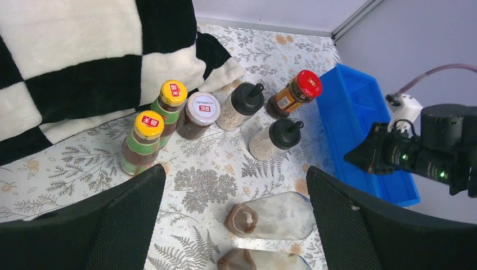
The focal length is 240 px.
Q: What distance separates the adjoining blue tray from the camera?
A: about 551 mm
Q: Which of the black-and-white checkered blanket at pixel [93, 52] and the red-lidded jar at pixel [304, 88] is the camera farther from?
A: the red-lidded jar
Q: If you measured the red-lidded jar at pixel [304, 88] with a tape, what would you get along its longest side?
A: about 142 mm
